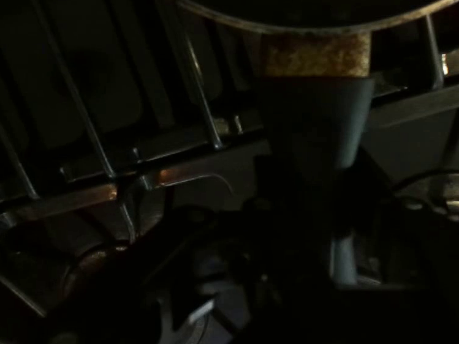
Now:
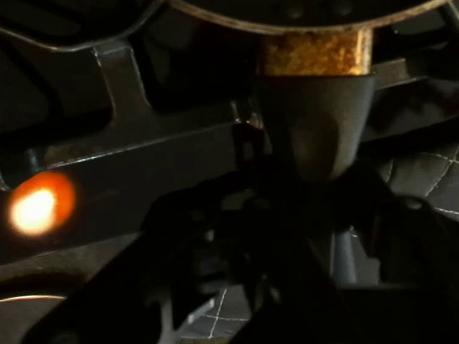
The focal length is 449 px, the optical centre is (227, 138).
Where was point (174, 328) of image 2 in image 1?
on the gripper
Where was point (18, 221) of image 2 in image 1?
out of view
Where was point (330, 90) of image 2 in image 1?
moved
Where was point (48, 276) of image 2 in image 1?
out of view
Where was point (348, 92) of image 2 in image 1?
moved
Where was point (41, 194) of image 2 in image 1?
out of view
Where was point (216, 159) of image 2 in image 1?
out of view
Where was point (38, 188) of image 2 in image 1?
out of view
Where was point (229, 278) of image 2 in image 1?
on the gripper
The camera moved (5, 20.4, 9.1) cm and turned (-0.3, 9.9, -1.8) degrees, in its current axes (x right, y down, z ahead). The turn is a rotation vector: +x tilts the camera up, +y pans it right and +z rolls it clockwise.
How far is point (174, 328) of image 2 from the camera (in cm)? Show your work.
In image 1: it moves with the camera, so can't triangulate
Depth by eye ≈ 10.9 cm
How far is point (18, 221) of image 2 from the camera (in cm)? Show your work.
In image 1: out of view, so can't triangulate
Depth by eye ≈ 28.9 cm
